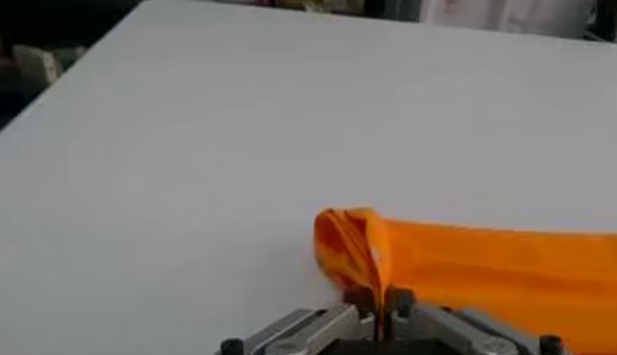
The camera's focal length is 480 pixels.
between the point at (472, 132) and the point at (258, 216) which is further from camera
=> the point at (472, 132)
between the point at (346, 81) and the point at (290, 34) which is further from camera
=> the point at (290, 34)
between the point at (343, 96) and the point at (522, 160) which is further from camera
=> the point at (343, 96)
